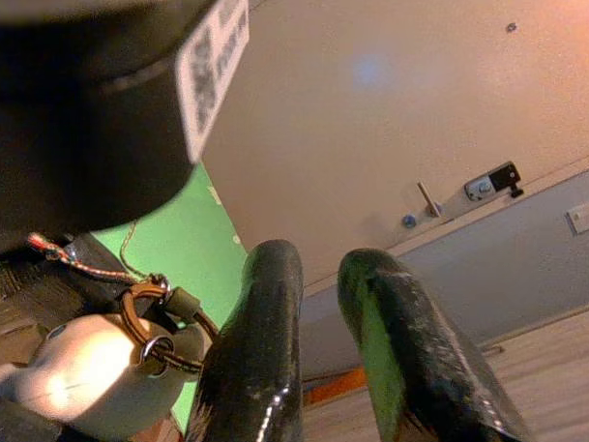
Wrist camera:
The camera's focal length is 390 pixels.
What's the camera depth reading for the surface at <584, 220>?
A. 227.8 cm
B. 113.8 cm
B

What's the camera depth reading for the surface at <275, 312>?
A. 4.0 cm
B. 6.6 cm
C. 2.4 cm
B

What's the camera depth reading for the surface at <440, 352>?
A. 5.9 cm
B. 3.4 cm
A

